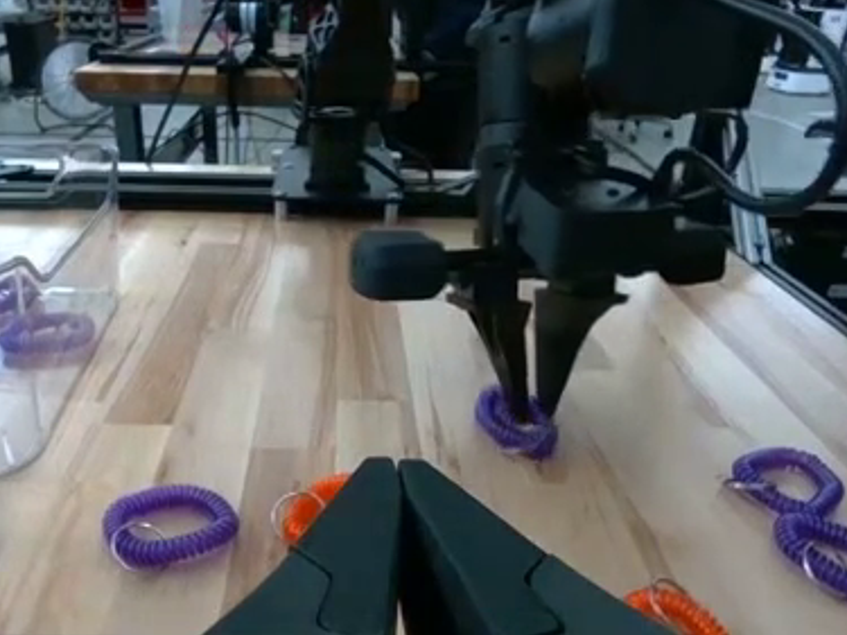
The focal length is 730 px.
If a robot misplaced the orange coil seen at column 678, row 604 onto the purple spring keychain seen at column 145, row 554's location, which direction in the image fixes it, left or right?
Right
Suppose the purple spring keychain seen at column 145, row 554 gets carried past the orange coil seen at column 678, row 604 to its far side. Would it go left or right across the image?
Right
